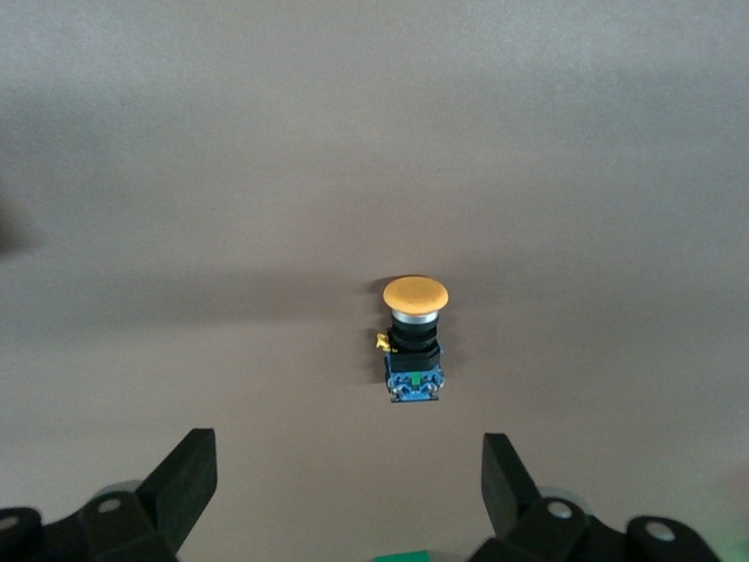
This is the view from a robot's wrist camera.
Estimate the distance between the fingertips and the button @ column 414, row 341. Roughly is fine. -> 12 cm
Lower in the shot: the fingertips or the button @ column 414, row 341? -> the fingertips
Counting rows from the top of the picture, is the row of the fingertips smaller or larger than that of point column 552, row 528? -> smaller
